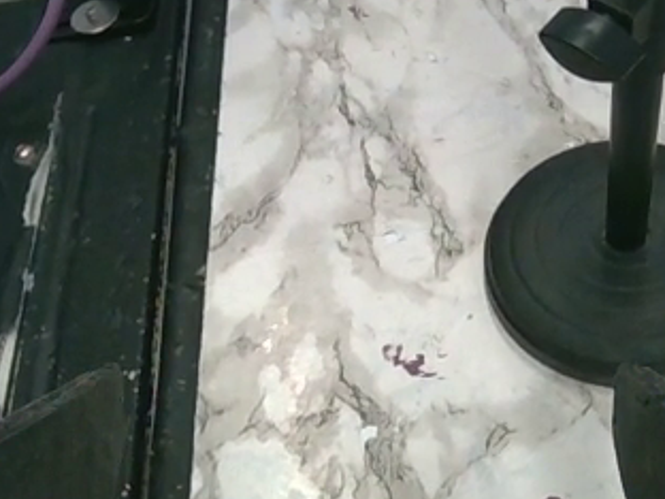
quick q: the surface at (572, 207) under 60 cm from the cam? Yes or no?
yes
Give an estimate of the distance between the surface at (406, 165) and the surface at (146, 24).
19.3 cm
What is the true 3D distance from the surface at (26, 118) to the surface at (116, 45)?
6.6 cm
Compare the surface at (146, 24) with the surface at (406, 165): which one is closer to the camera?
the surface at (406, 165)
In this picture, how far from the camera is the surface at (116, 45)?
49.5 cm
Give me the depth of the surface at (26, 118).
47.5 cm
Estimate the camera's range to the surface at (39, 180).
44.6 cm
